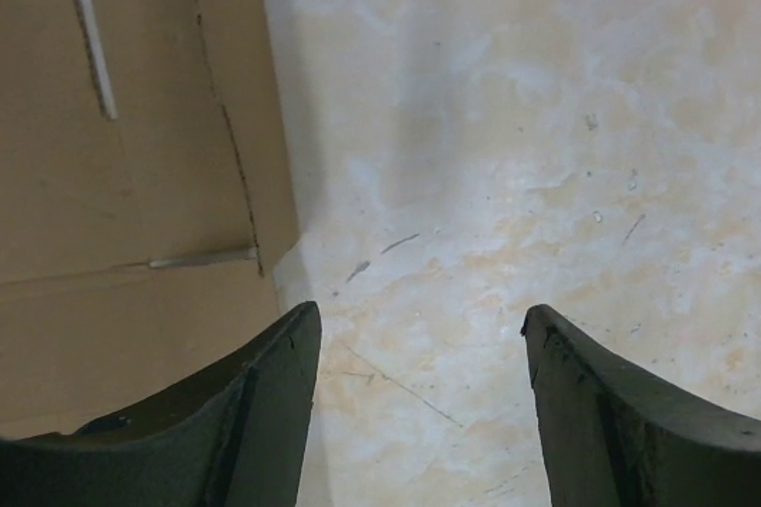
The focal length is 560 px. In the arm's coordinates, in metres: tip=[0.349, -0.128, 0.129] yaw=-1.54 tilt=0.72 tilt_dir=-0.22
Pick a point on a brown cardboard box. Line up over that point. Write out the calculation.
Brown cardboard box: at (83, 196)
Going straight down, the gripper lands at: (381, 247)
Gap right in the picture ≈ -0.122 m
Gap up in the picture ≈ 0.028 m
Picture right, in the arm's axes = (cos(yaw), sin(yaw)) = (cos(-1.54), sin(-1.54)) = (0.031, -1.000)
Picture up, in the arm's axes = (-sin(yaw), cos(yaw)) = (1.000, 0.031)
Move = gap right · picture right + gap up · picture up = -0.122 · (0.031, -1.000) + 0.028 · (1.000, 0.031) = (0.024, 0.123) m
Goal = tip + move = (0.349, -0.128) + (0.024, 0.123) = (0.373, -0.005) m
Distance to move = √(0.024² + 0.123²) = 0.125 m
Lined up already (within 0.02 m)? 0.125 ≥ 0.02, so no
